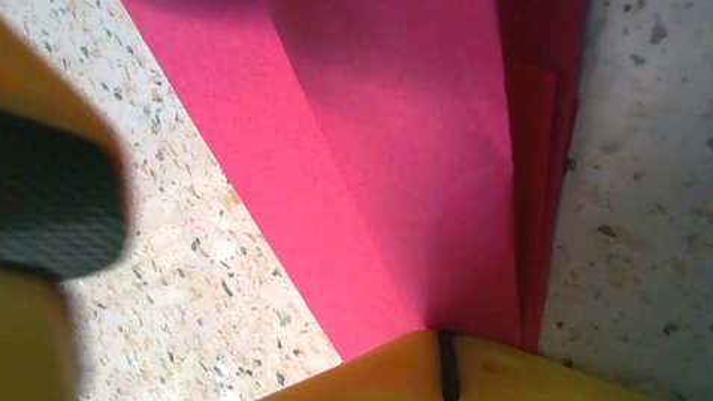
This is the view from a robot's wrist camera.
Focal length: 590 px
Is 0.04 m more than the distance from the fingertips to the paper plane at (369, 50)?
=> No
